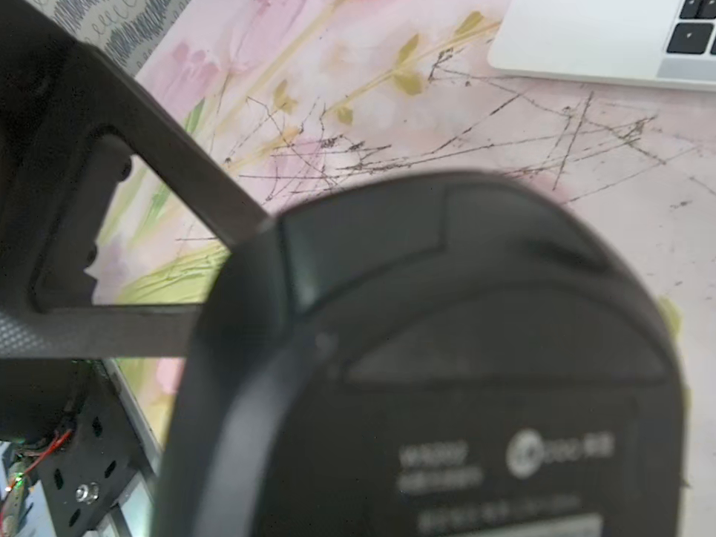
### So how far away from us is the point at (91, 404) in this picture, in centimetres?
~36.6cm

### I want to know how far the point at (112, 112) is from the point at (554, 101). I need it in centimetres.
~22.7cm

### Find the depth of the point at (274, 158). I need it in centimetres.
~37.6cm

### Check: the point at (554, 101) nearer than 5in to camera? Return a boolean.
false

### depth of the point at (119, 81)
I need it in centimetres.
~11.0cm

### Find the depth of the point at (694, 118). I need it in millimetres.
~218mm

